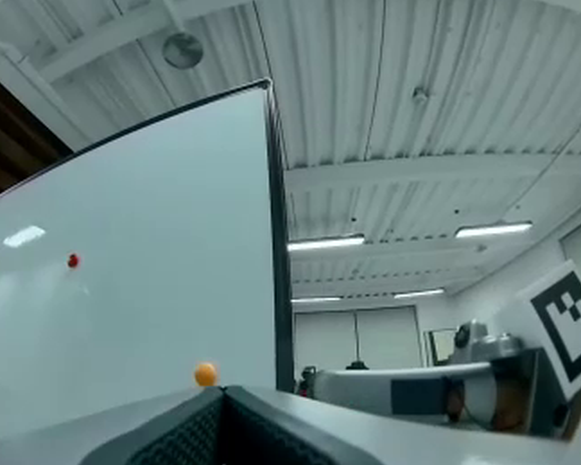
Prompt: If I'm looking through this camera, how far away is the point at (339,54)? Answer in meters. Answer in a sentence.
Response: It's roughly 1.62 m from the lens.

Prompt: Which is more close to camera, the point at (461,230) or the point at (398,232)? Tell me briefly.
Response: Going with the point at (461,230).

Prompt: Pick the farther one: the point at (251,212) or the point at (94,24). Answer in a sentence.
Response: It would be the point at (94,24).

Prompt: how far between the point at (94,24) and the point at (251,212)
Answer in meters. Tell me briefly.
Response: Roughly 1.72 m in a straight line.

